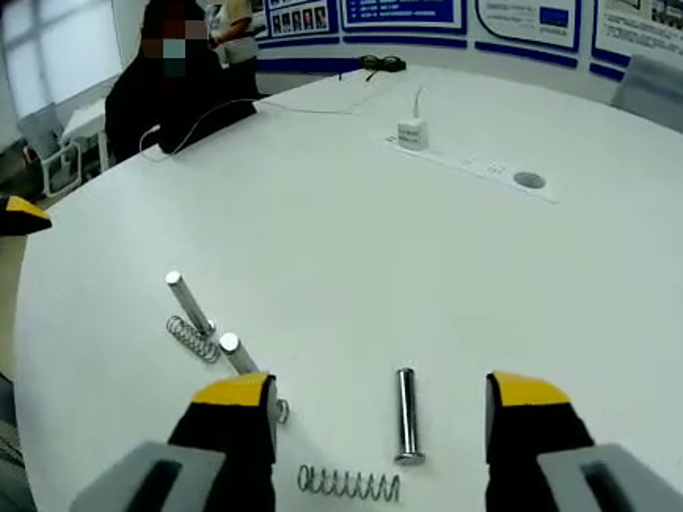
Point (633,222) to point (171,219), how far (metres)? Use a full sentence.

As the crow flies, point (633,222) to point (171,219) is 0.547 metres.

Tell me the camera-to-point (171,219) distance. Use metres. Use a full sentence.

Looking through the camera, point (171,219) is about 0.376 metres away.

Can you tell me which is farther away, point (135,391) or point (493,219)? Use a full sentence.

Between point (135,391) and point (493,219), the more distant from the lens is point (493,219).

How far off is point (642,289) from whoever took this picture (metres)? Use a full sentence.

The estimated depth of point (642,289) from the camera is 0.195 metres.

